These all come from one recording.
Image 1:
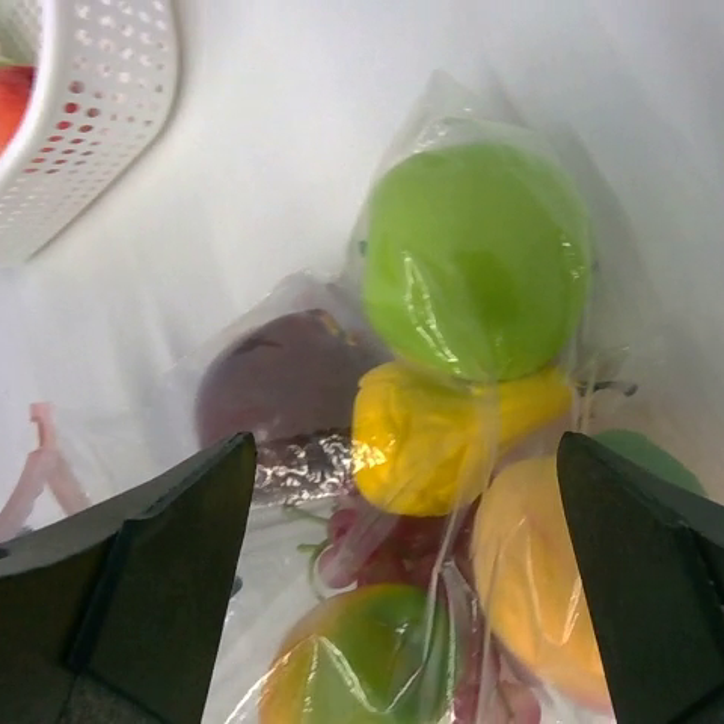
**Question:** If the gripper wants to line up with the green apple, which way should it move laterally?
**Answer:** Right.

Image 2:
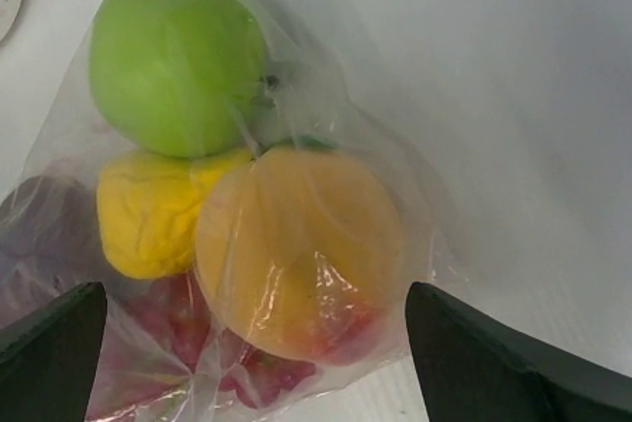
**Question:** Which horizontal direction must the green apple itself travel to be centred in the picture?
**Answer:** Right.

